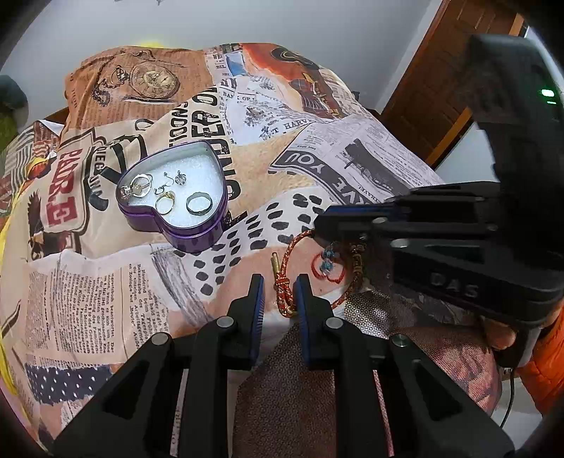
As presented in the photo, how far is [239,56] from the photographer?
507mm

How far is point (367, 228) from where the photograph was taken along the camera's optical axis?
0.114 meters

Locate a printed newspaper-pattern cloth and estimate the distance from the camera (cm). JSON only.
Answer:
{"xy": [106, 275], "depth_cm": 12.7}

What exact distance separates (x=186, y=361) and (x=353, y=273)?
11.0 centimetres

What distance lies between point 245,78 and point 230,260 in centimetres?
36.2

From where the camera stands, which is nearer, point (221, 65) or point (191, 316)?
point (191, 316)

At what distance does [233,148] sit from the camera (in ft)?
0.765

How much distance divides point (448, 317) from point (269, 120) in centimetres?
28.9

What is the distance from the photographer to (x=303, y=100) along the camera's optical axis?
0.382 metres

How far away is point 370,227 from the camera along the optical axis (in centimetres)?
11.2

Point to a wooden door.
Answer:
(441, 70)

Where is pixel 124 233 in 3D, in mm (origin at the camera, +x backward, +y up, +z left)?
(-155, -6, 141)

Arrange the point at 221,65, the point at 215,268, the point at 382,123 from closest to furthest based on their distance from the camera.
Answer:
the point at 215,268, the point at 221,65, the point at 382,123

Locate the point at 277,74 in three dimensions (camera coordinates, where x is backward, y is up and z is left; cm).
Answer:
(-47.2, 40.3, 1.5)

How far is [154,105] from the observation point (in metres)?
0.329

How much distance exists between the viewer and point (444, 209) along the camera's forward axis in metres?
0.104

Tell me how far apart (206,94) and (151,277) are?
0.889 ft

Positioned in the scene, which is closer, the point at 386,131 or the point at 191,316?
the point at 191,316

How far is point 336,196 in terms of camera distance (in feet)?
0.586

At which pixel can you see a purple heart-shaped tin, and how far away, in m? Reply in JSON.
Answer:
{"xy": [197, 236], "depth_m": 0.147}
